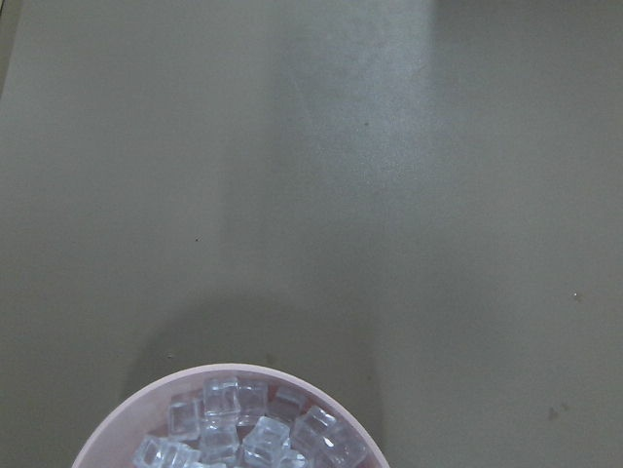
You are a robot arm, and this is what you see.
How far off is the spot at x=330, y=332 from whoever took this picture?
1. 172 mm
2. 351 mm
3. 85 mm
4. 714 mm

2. 351 mm

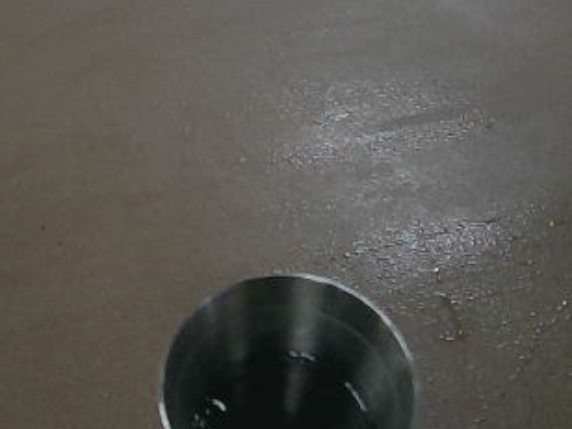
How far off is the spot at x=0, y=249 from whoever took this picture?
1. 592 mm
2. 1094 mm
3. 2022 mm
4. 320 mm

4. 320 mm

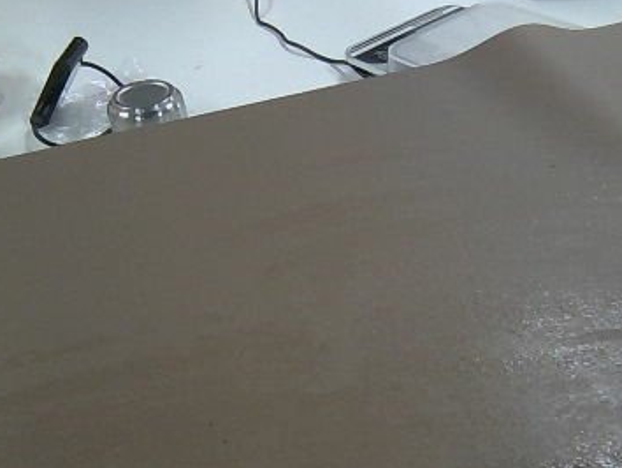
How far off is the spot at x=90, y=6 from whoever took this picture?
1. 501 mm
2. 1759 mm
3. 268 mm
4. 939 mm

4. 939 mm

